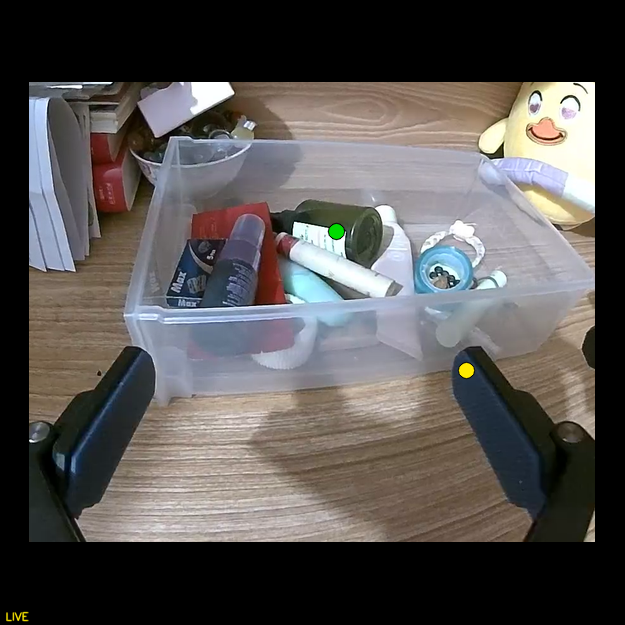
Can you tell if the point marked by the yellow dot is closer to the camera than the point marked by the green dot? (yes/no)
yes

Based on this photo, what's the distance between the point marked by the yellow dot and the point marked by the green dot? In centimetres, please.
14.9

